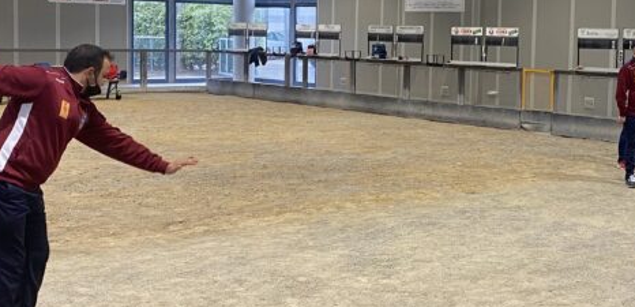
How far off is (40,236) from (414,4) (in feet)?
59.1

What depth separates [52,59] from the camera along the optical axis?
77.3 feet

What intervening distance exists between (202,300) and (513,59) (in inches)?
588

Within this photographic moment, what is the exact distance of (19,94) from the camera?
425 cm

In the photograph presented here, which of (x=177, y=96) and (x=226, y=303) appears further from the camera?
(x=177, y=96)

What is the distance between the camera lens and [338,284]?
6.23 m

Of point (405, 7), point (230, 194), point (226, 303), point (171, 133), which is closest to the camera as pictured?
point (226, 303)

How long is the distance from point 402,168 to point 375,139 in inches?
129

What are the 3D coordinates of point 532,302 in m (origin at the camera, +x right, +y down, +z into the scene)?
(1.30, 0.90, 5.89)

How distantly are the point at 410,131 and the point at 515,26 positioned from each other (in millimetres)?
4834

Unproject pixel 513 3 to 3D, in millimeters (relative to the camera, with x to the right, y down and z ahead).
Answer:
(3994, -3065, 19911)

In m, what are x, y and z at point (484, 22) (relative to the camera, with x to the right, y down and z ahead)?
(3.54, -2.77, 20.63)

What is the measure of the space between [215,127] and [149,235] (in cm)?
854

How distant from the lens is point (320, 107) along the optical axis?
69.8 ft

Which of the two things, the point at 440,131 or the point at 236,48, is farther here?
the point at 236,48

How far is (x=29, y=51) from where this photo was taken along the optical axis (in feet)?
75.1

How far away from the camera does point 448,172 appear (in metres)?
11.5

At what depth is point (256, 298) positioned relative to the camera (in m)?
5.87

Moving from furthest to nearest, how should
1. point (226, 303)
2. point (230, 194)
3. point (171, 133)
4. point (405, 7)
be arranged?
point (405, 7)
point (171, 133)
point (230, 194)
point (226, 303)

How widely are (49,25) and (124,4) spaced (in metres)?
2.15

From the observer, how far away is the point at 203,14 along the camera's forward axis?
26.9m

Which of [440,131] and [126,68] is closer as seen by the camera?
[440,131]

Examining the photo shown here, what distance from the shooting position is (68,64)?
4.53m
